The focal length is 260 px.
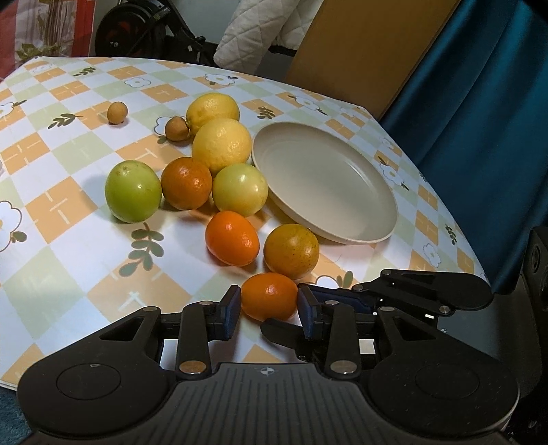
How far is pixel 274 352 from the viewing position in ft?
0.558

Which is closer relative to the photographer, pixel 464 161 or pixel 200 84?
pixel 200 84

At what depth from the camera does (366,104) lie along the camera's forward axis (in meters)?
0.655

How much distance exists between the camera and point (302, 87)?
66.6 centimetres

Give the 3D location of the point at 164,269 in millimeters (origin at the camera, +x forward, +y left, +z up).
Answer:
(175, 75, -27)

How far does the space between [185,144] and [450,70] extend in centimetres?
71.0

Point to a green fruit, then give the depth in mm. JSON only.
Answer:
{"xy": [133, 190], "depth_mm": 160}

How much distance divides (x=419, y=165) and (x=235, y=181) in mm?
622

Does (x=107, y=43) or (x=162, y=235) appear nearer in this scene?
(x=162, y=235)

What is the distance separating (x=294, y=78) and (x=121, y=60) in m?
0.483

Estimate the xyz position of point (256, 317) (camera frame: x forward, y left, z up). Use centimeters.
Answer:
(16.6, 0.8, -5.7)

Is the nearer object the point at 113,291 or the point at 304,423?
the point at 304,423

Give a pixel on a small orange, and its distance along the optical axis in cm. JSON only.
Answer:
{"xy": [268, 301], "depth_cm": 15.9}

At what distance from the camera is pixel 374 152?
0.445 m

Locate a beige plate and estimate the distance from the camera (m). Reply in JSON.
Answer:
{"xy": [325, 185], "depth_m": 0.303}

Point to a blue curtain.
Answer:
[479, 102]

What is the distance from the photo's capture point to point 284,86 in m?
0.498

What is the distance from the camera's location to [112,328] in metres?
0.074

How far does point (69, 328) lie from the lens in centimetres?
12.1

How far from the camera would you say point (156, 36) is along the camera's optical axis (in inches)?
32.32

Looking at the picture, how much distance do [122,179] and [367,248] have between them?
0.814 ft
